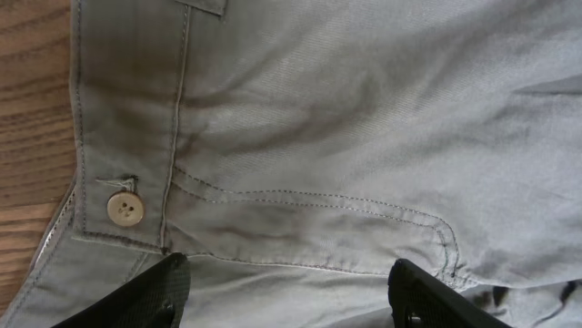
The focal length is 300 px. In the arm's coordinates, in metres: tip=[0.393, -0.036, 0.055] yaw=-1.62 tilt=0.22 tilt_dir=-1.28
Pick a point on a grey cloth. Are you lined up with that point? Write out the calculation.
Grey cloth: at (342, 135)
Spot straight below the gripper: (265, 184)
Offset right in the picture ≈ 0.041 m
Offset up in the picture ≈ 0.024 m
Picture right, in the arm's axes = (cos(yaw), sin(yaw)) = (cos(-1.62), sin(-1.62)) = (-0.049, -0.999)
Picture up, in the arm's axes = (-sin(yaw), cos(yaw)) = (0.999, -0.049)
Move = offset right × picture right + offset up × picture up = 0.041 × (-0.049, -0.999) + 0.024 × (0.999, -0.049) = (0.022, -0.042) m
New position = tip + move = (0.393, -0.036) + (0.022, -0.042) = (0.415, -0.078) m
Length of the move = √(0.022² + (-0.042)²) = 0.047 m
Lined up (within 0.02 m)? 0.047 ≥ 0.02, so no
